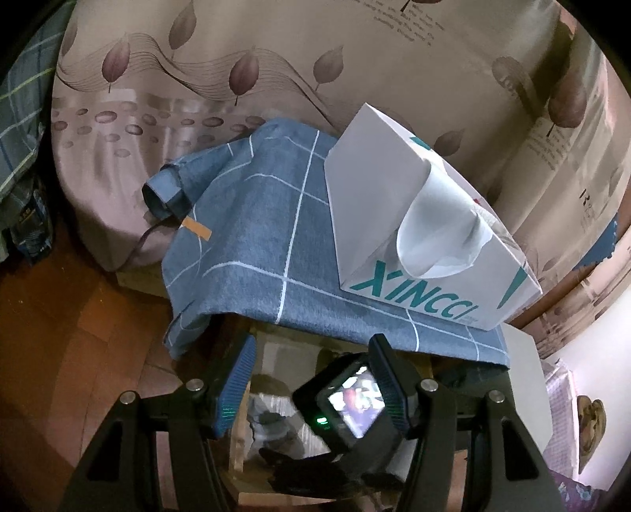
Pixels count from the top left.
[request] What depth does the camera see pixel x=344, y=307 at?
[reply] 18.2 cm
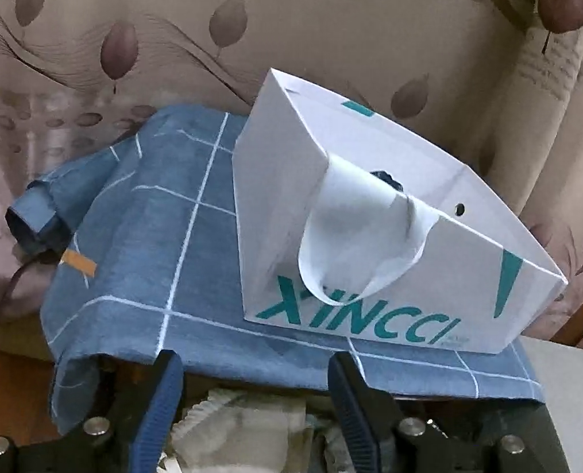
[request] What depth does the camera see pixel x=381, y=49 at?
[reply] 45.1 cm
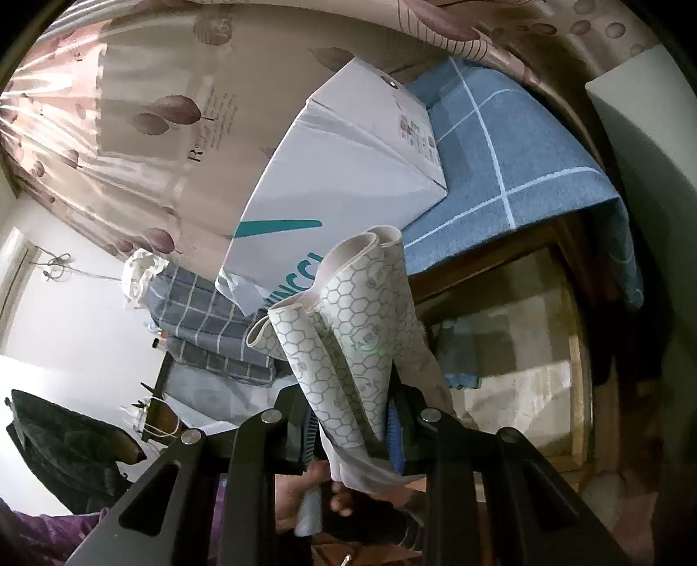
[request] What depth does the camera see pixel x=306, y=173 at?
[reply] 16.8 cm
